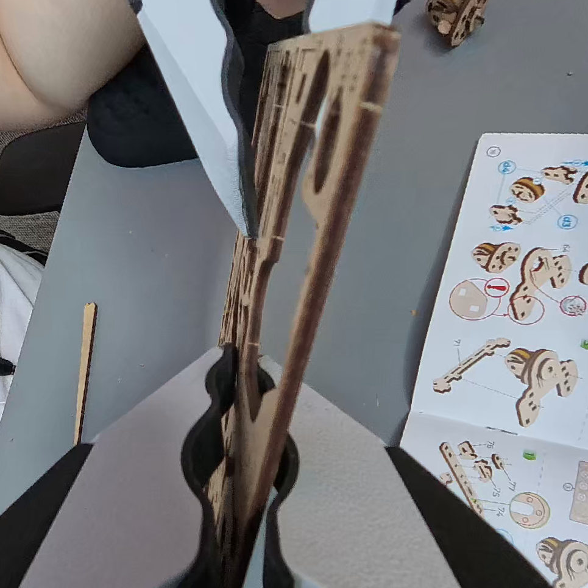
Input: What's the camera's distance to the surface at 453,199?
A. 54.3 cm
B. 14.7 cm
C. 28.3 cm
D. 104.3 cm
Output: C. 28.3 cm
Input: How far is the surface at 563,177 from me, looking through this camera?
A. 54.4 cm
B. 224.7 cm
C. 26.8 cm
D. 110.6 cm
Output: C. 26.8 cm
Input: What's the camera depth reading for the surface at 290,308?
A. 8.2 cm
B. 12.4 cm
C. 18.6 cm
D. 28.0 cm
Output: D. 28.0 cm
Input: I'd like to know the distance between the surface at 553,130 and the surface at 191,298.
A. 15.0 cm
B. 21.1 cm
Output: B. 21.1 cm
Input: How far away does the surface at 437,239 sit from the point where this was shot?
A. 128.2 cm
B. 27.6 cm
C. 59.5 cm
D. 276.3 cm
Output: B. 27.6 cm
